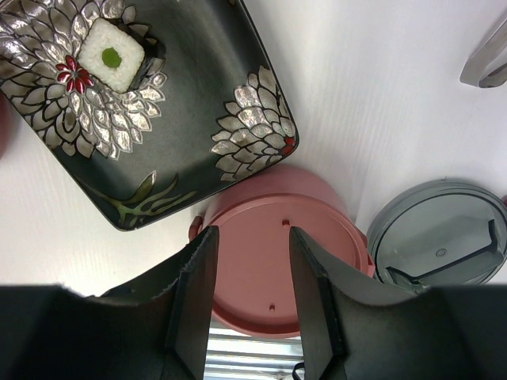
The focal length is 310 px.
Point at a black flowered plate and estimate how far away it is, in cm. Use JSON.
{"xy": [198, 95], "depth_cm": 25.4}
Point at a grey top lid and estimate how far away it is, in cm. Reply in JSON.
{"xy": [440, 237], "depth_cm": 30.7}
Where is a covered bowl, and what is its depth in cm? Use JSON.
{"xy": [253, 277], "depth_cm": 26.6}
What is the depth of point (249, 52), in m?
0.232
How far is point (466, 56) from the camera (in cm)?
24.8
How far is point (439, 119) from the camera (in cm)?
27.0
